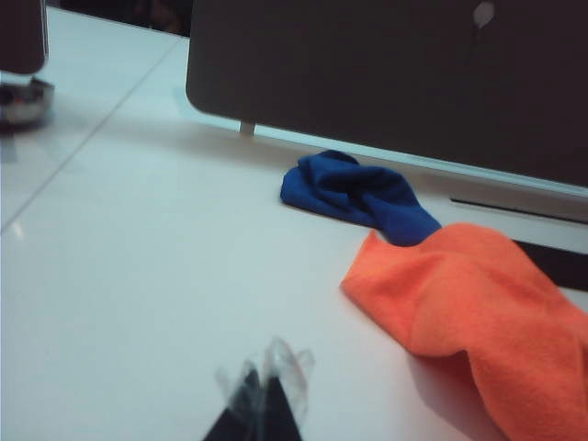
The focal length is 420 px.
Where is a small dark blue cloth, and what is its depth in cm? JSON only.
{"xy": [329, 184], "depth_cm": 51.4}
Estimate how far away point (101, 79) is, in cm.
75.3
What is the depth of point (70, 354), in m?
0.268
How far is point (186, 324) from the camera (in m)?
0.309
